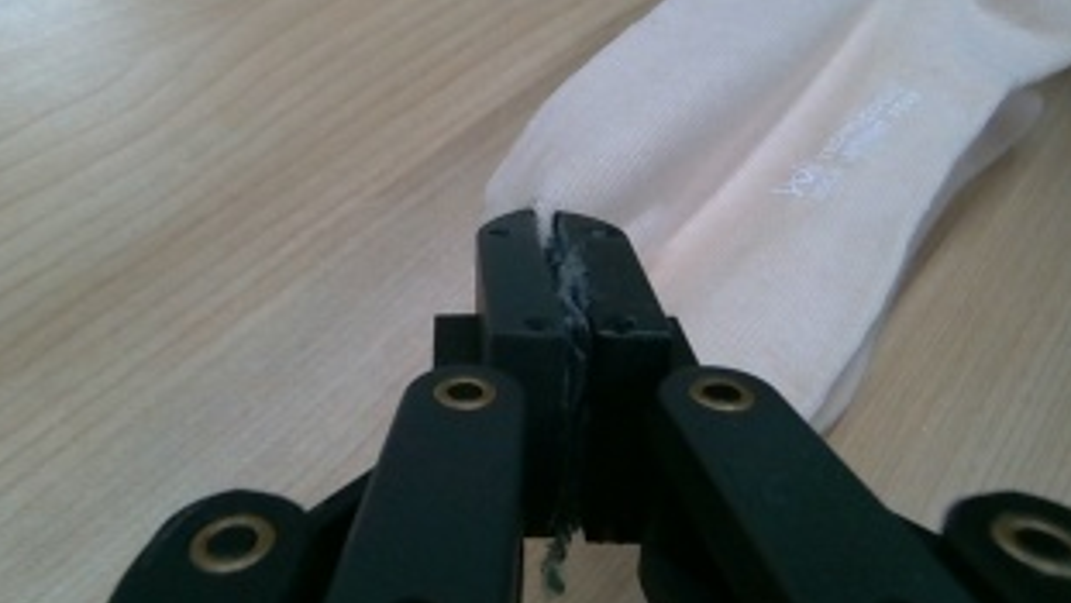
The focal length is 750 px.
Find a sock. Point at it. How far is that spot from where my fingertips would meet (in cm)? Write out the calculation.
Where the fingertips would meet: at (535, 315), depth ≈ 11.4 cm
Sock: at (773, 129), depth ≈ 17.4 cm
Forward = object depth - fingertip depth = 17.4 - 11.4 = 6.0 cm
Right of the fingertips ≈ 6.0 cm
Down from the fingertips ≈ -3.9 cm
Distance = sqrt(forward^2 + right^2 + down^2) = sqrt(6.0^2 + 6.0^2 + (-3.9)^2) = 9.3 cm
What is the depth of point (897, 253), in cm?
15.5
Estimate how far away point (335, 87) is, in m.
0.192
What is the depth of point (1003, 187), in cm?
20.7
